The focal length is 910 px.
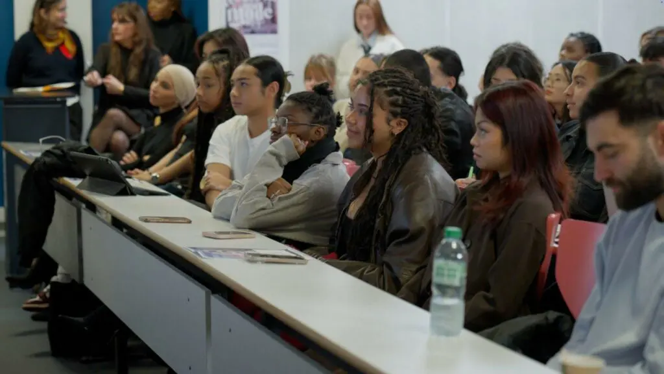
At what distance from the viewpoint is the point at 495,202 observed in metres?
2.27

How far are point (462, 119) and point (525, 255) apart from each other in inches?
76.0

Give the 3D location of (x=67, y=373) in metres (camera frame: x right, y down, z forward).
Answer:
(-1.10, 0.78, 3.80)

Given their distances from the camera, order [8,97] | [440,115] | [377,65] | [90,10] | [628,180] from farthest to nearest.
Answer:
[90,10] > [8,97] > [377,65] > [440,115] > [628,180]

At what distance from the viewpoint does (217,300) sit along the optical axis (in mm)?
2383

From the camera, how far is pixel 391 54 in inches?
164

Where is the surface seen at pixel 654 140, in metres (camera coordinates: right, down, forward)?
(0.59, -0.08, 1.65)

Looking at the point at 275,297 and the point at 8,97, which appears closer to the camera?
the point at 275,297

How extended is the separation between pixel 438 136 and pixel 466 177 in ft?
3.91

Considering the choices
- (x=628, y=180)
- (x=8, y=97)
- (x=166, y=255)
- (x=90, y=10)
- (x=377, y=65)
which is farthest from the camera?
(x=90, y=10)

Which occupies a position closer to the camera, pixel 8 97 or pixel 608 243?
pixel 608 243

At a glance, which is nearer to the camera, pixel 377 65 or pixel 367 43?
pixel 377 65

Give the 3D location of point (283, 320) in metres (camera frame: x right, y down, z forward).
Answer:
(-0.10, 0.28, 1.92)

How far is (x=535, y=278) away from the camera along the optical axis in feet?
7.20

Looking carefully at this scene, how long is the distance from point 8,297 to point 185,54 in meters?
2.80

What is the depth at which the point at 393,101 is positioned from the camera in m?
2.77

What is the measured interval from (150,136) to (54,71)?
2158mm

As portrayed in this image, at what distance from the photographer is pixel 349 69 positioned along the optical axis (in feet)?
23.2

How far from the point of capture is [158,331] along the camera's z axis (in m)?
2.85

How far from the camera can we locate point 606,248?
5.98 feet

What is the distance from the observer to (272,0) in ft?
23.3

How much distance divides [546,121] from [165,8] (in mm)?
5409

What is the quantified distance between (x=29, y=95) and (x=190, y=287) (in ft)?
12.8
